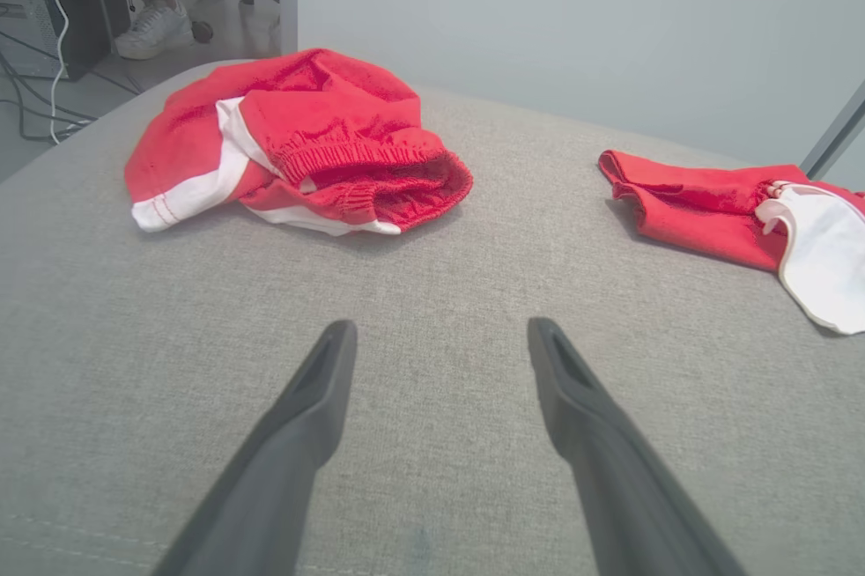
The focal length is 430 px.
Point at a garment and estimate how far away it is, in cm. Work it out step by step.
Location: (291, 134)
Edge pixels: (141, 138), (441, 144)
Size in pixels = √((441 - 141)² + (144 - 138)²) = 300 px
Physical size ≈ 17.4 cm
Depth = focal length × physical size / size in pixels = 430 × 17.4 / 300 = 24.9 cm
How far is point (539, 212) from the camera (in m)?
0.292
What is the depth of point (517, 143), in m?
0.372
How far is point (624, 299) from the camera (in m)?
0.249
